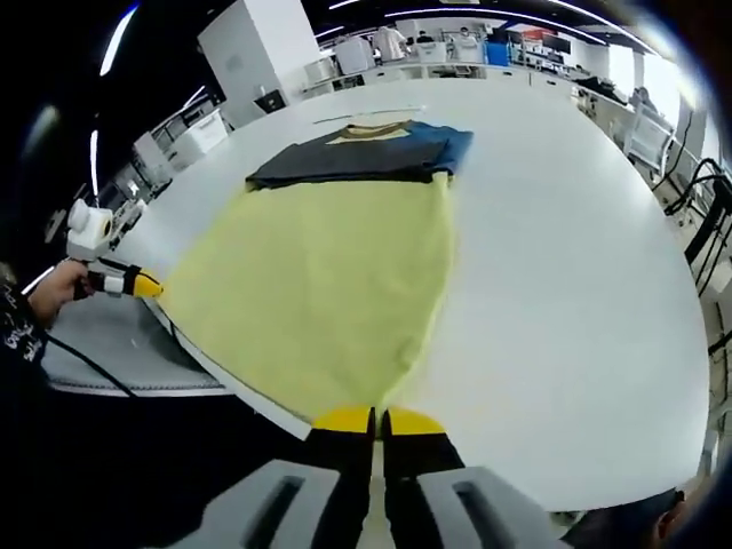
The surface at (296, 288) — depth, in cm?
It's about 17.8 centimetres away.
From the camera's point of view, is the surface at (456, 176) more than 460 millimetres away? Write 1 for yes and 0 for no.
0
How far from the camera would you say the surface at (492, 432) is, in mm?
That's 101 millimetres.
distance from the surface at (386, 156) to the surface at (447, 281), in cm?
Around 20.3 centimetres, point to point.
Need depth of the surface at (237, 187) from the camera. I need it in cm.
Approximately 37.4 centimetres.
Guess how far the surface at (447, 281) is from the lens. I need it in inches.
Maybe 6.2 inches.
